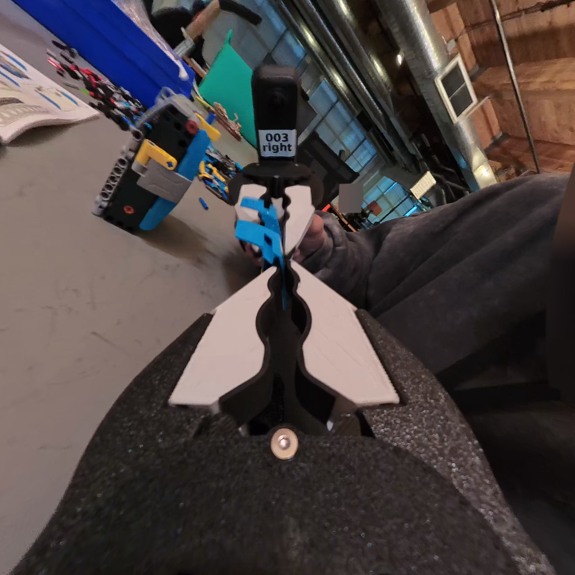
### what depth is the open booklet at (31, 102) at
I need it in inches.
~8.7 inches.

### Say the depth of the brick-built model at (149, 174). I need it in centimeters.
~18.3 centimeters.

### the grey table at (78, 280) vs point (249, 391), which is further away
The grey table at (78, 280).

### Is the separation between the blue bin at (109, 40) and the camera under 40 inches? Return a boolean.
True

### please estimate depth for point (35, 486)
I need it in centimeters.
~9.1 centimeters.

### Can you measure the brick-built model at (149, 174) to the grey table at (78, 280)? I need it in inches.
~3.6 inches.

